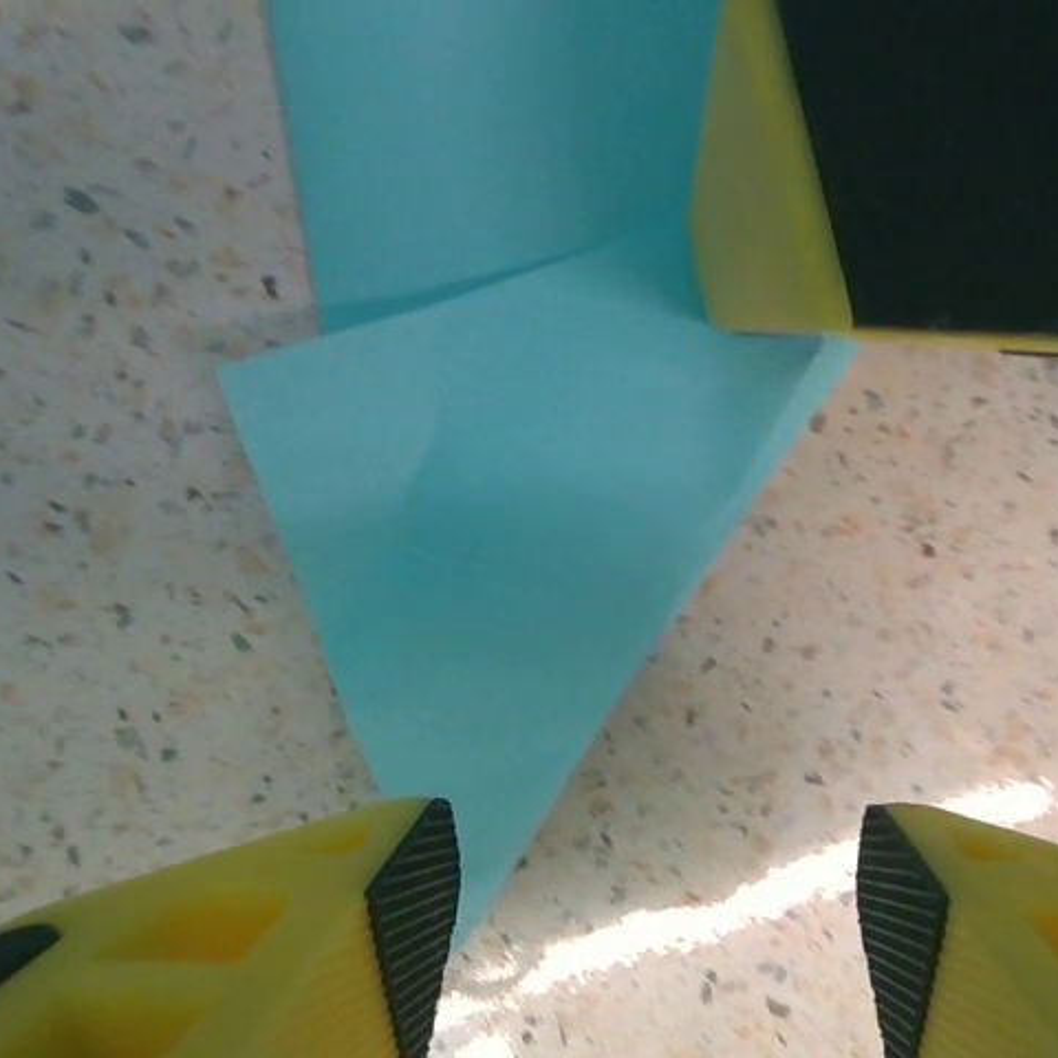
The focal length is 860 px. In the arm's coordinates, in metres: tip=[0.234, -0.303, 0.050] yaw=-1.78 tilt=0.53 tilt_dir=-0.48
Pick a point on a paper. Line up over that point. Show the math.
Paper: pixel (510, 468)
Spot straight below the gripper: (620, 760)
Gap right in the picture: about -0.017 m
Gap up in the picture: about 0.045 m
Picture right, in the arm's axes = (cos(yaw), sin(yaw)) = (cos(-1.78), sin(-1.78)) = (-0.208, -0.978)
Picture up, in the arm's axes = (-sin(yaw), cos(yaw)) = (0.978, -0.208)
Move = gap right * picture right + gap up * picture up = -0.017 * (-0.208, -0.978) + 0.045 * (0.978, -0.208) = (0.048, 0.007) m
New position = tip + move = (0.234, -0.303) + (0.048, 0.007) = (0.282, -0.296) m
Length of the move = sqrt(0.048^2 + 0.007^2) = 0.049 m
Already lined up (within 0.02 m)? 0.049 >= 0.02, so no
